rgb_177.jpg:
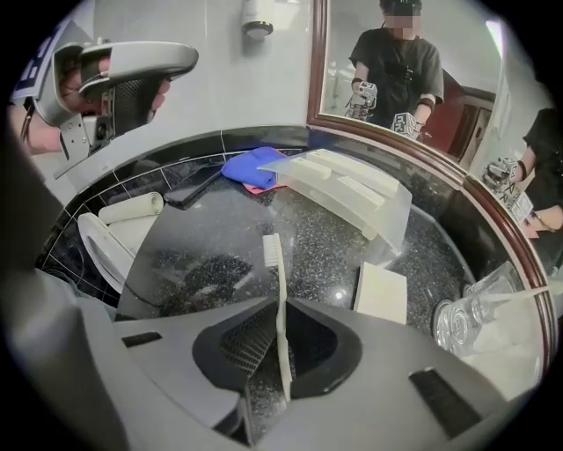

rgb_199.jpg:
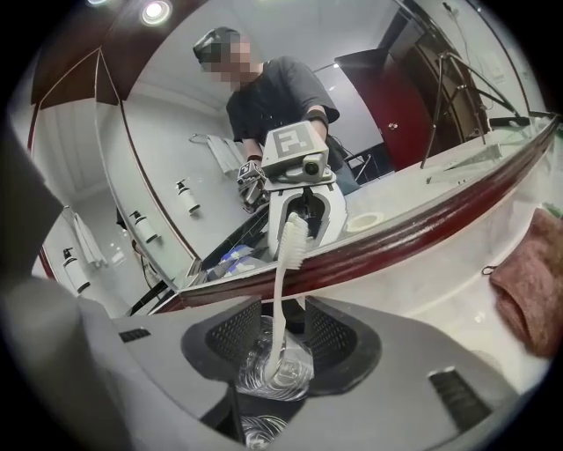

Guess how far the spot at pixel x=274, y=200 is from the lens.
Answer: 18.6 cm.
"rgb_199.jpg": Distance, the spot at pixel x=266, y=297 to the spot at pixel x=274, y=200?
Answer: 12.6 cm.
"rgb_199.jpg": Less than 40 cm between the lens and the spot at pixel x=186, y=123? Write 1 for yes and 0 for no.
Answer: 0
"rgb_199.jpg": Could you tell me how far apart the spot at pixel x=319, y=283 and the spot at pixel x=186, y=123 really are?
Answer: 131.0 cm.
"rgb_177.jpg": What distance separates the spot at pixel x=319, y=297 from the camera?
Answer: 12.9 cm.
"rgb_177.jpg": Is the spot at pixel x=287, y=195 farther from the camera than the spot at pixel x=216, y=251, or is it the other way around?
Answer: The spot at pixel x=287, y=195.
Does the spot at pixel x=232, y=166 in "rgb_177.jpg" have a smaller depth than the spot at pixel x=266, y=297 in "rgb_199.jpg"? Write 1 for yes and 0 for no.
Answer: 0
